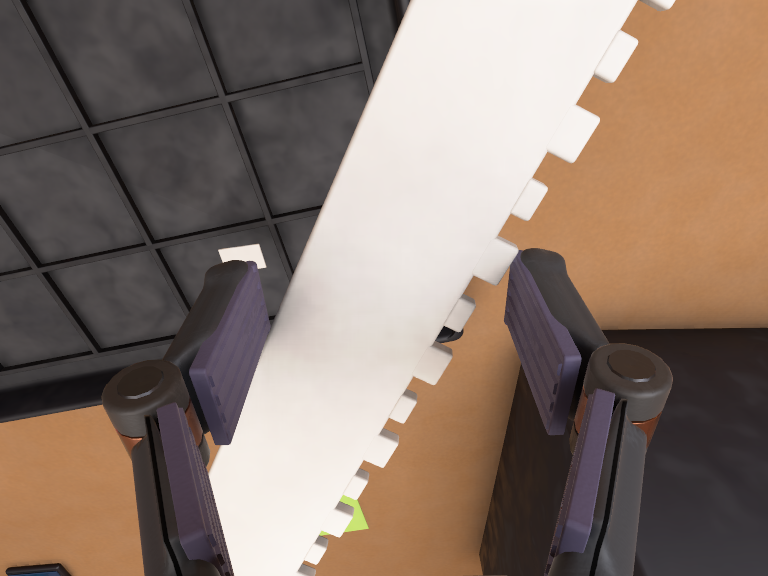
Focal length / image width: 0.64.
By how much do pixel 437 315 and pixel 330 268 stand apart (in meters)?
0.033

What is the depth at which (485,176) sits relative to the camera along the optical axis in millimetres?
125

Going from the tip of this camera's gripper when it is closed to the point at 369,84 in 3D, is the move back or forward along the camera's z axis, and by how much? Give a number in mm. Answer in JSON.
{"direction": "forward", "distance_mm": 255}

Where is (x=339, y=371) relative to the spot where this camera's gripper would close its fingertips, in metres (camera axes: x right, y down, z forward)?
(-0.014, 0.019, 0.014)

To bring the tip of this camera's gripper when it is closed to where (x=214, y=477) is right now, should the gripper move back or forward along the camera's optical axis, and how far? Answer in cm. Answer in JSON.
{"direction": "forward", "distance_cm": 3.6}

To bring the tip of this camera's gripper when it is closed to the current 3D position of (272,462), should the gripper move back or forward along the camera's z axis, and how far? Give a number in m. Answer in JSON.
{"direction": "forward", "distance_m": 0.031}

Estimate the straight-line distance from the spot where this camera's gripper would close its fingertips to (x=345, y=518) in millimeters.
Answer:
84

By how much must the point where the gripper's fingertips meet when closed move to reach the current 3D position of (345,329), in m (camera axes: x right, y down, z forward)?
(-0.012, 0.006, 0.009)

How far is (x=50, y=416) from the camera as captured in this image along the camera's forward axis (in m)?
0.612

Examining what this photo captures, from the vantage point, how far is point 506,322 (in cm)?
14.5

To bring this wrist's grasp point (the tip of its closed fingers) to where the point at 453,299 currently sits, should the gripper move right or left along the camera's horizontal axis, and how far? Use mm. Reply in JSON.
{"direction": "right", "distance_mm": 19}

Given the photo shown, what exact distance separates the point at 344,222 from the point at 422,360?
4.7cm

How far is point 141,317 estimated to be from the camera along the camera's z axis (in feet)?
1.715

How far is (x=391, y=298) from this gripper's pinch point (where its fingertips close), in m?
0.005

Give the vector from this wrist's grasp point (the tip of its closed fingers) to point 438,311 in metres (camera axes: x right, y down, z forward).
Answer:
(0.015, 0.001, 0.004)

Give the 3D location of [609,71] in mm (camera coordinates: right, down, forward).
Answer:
(51, -49, 113)

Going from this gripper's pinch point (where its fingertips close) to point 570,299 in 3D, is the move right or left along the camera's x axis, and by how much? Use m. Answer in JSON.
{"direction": "right", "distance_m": 0.043}

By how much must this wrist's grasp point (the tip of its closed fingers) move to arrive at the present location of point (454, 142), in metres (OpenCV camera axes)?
(0.017, -0.042, -0.014)

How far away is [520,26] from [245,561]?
196mm

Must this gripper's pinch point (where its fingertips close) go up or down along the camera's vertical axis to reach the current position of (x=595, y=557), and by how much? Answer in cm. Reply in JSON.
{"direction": "down", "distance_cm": 3.4}
